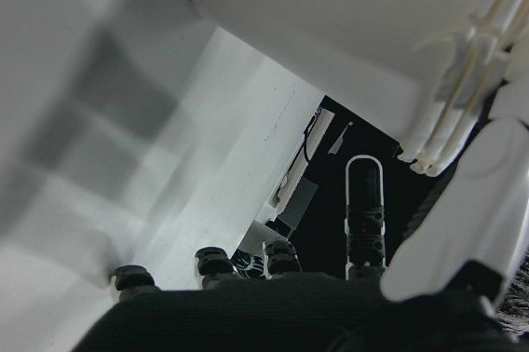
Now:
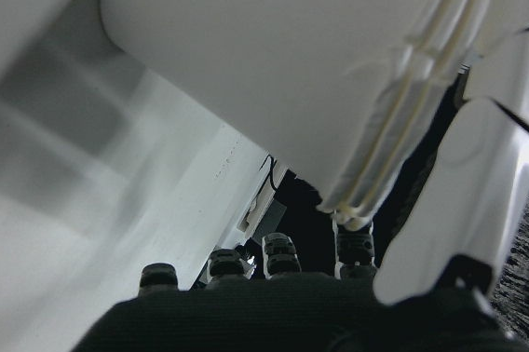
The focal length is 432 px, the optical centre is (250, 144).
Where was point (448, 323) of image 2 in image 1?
on the gripper
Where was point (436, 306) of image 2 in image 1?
on the gripper
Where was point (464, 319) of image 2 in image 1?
on the gripper
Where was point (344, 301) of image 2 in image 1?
on the gripper
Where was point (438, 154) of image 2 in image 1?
on the gripper
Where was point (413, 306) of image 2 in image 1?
on the gripper
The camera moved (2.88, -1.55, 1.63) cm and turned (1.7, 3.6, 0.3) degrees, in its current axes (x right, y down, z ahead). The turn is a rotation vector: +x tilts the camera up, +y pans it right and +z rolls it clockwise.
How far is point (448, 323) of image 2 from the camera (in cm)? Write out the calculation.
Same point in image 1: it moves with the camera, so can't triangulate
Depth ≈ 7.0 cm
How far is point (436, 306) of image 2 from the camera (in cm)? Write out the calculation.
Same point in image 1: it moves with the camera, so can't triangulate
Depth ≈ 7.2 cm
